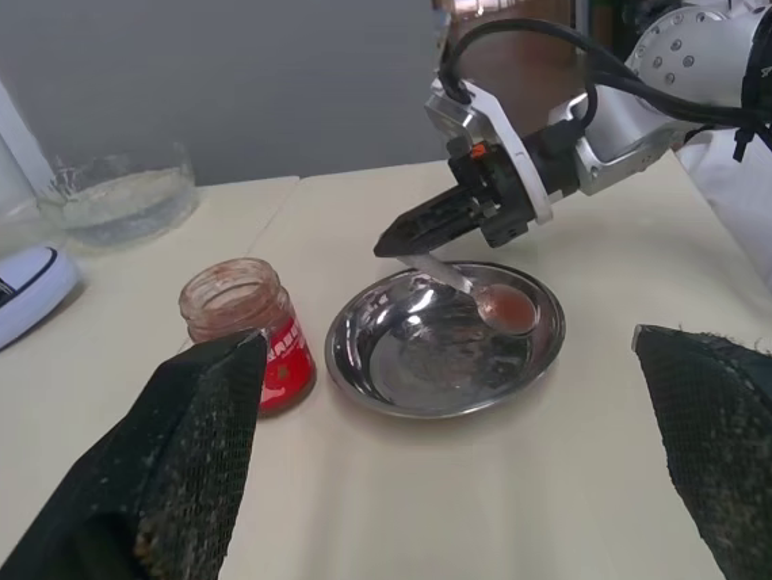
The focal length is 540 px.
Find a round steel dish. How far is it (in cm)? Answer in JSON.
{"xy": [412, 351], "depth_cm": 32.9}
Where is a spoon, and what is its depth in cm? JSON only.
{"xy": [505, 308], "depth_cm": 33.0}
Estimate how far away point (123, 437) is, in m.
0.063
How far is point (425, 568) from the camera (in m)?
0.222
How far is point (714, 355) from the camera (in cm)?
7.6
